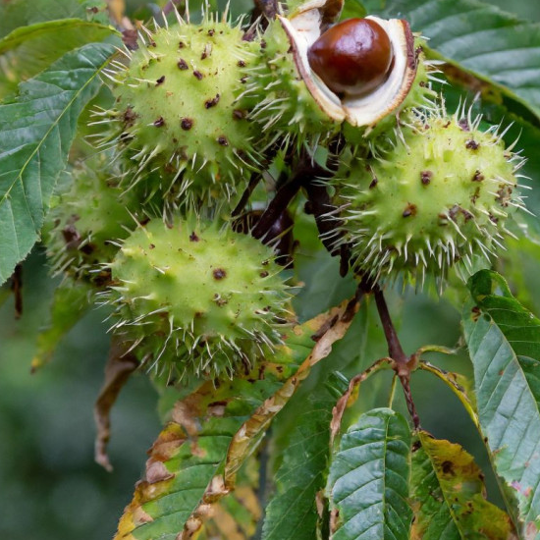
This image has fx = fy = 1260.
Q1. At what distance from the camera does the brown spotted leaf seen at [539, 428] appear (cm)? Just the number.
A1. 37.4

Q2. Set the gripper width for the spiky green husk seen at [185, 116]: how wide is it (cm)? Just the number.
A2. 4.9

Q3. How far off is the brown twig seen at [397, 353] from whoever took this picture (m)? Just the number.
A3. 0.405

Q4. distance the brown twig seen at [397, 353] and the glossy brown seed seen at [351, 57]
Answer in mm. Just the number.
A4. 96

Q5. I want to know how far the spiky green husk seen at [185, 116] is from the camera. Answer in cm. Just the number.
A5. 38.9

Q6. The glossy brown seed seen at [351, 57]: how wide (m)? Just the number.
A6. 0.025

